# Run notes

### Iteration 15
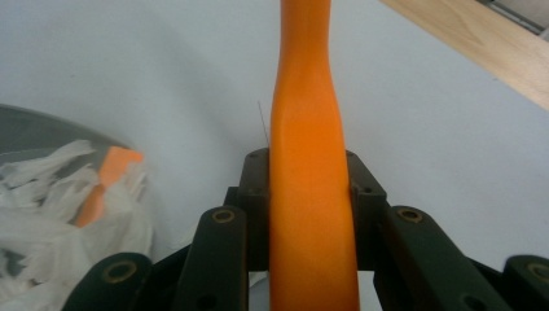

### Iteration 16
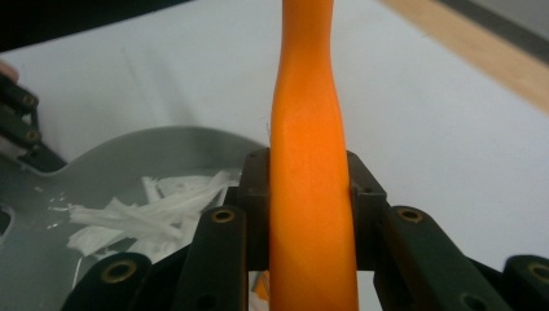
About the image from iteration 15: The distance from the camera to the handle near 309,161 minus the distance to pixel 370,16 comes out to -0.130 m.
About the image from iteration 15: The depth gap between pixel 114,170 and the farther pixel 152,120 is 0.026 m.
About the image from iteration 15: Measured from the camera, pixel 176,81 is 0.178 m away.
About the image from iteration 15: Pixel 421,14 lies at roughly 0.245 m from the camera.
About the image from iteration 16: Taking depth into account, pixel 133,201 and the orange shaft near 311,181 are 0.164 m apart.
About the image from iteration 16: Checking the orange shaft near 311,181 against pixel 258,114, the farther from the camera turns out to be pixel 258,114.
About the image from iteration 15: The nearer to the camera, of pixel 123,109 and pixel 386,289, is pixel 386,289.
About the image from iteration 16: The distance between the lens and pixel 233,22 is 0.317 m.
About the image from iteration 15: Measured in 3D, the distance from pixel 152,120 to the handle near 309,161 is 0.119 m.
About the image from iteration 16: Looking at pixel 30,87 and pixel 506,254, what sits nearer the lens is pixel 506,254.
